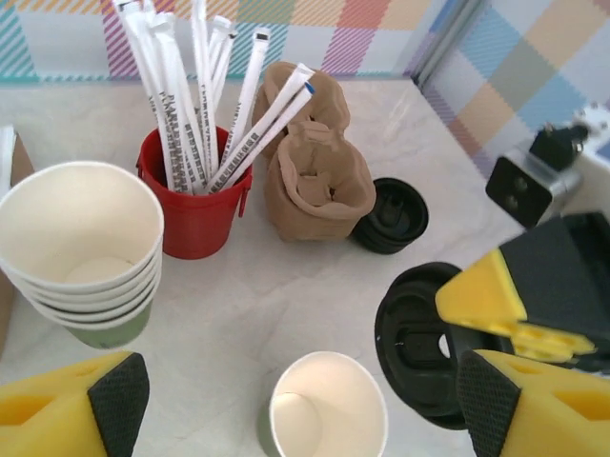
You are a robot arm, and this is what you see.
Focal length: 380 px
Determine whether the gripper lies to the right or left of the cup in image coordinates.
right
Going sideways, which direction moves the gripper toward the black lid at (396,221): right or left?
right
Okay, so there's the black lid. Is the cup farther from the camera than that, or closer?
closer
